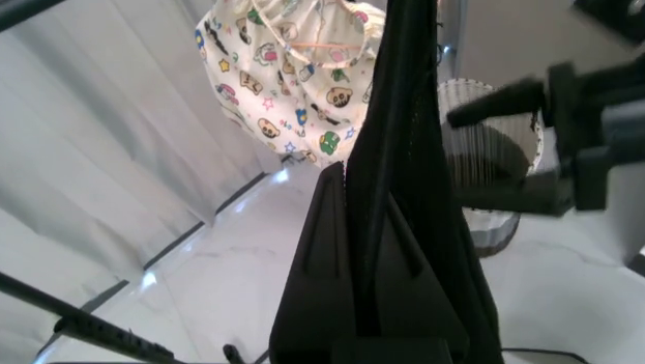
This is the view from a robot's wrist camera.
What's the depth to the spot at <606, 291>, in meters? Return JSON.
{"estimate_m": 1.008}
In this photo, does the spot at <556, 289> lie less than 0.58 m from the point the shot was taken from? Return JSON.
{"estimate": false}
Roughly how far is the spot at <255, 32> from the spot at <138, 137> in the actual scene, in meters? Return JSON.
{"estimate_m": 0.911}
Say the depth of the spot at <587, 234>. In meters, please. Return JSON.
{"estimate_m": 1.120}
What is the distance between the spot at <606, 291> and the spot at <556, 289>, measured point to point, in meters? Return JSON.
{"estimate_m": 0.127}
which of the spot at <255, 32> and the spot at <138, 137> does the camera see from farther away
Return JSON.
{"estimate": "spot at <138, 137>"}
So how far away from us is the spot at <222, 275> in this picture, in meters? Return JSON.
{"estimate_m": 1.417}
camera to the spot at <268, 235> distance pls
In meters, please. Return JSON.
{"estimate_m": 1.484}
